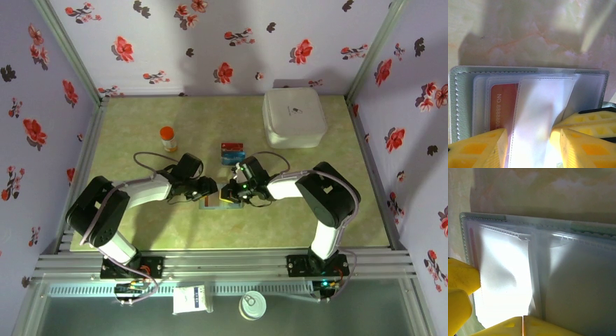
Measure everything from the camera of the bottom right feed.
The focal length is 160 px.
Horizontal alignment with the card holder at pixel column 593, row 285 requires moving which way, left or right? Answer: right
